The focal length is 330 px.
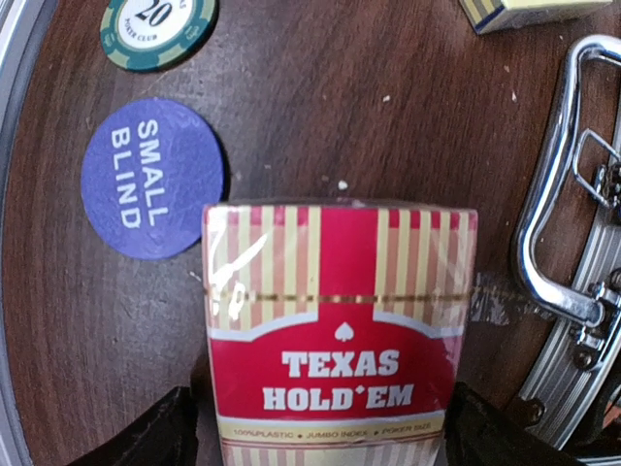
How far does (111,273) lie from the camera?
9.0 cm

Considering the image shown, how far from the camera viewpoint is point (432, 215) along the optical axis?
0.072 meters

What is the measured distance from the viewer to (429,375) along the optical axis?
77mm

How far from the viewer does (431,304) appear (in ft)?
0.245

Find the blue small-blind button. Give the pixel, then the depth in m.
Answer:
(153, 178), 0.084 m

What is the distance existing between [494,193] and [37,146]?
0.154 metres

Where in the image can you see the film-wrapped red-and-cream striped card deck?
[335,340]

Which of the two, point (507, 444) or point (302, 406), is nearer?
point (507, 444)

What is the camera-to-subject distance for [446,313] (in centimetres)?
7.5

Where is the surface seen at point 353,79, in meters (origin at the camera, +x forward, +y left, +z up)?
(0.087, -0.011, 0.043)

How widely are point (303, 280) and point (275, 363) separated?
22 mm

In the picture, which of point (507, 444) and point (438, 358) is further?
point (438, 358)

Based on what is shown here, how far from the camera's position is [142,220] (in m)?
0.085

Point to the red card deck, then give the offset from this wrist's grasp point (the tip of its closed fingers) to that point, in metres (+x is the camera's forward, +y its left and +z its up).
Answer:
(340, 320), offset (-0.018, -0.004, 0.034)

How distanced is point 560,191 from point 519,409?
0.082 m

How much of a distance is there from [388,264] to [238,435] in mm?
60

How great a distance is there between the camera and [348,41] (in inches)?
3.37

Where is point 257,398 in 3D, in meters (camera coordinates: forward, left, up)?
(0.075, 0.015, -0.042)

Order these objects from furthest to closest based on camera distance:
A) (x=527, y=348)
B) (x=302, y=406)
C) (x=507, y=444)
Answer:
(x=527, y=348) > (x=302, y=406) > (x=507, y=444)

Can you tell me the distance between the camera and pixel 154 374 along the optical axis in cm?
9.4
